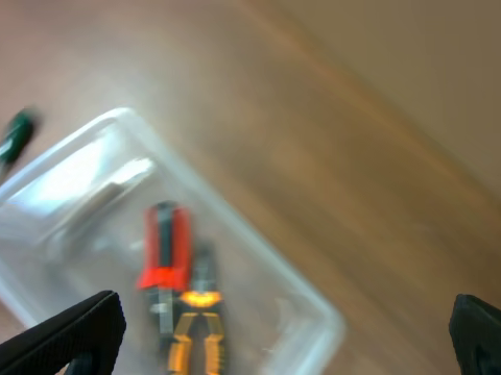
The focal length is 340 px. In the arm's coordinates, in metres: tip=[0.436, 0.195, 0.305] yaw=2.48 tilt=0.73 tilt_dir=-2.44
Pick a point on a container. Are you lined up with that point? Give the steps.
Container: at (51, 239)
Where the gripper would land if lowered vertically: (238, 288)
Gap right in the image ≈ -0.214 m
Gap up in the image ≈ 0.052 m
Image right, in the arm's axes = (cos(yaw), sin(yaw)) = (cos(2.48), sin(2.48)) = (-0.789, 0.614)
Image up, in the arm's axes = (-sin(yaw), cos(yaw)) = (-0.614, -0.789)
Move = gap right · image right + gap up · image up = -0.214 · (-0.789, 0.614) + 0.052 · (-0.614, -0.789) = (0.137, -0.172) m
Target = tip + move = (0.436, 0.195) + (0.137, -0.172) = (0.573, 0.023) m
Length of the move = √(0.137² + (-0.172)²) = 0.220 m
Lined up (within 0.02 m)? 0.220 ≥ 0.02, so no
